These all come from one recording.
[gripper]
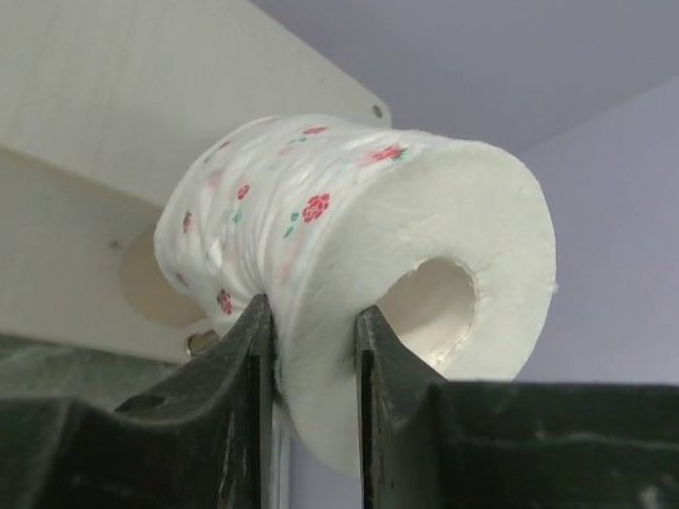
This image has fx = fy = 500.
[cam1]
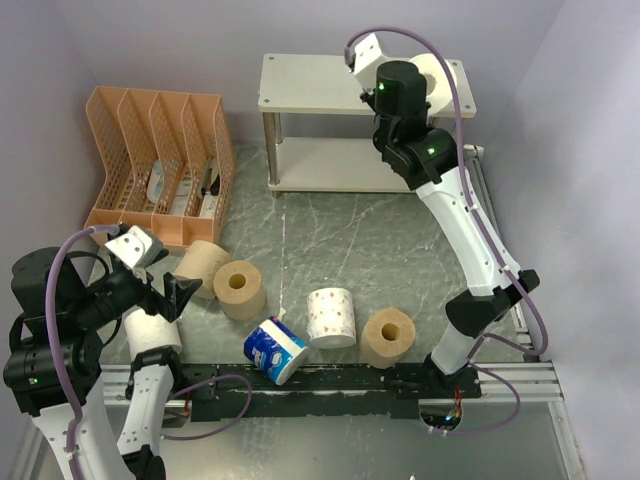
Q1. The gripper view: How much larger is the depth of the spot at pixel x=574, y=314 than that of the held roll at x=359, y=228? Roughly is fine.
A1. about 37cm

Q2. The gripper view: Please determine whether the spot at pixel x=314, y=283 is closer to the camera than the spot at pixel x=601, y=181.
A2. yes

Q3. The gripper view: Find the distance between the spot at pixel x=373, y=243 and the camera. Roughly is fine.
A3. about 13cm

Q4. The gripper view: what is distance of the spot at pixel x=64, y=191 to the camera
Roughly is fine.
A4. about 51cm

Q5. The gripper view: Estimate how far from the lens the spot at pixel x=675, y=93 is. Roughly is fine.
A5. about 49cm

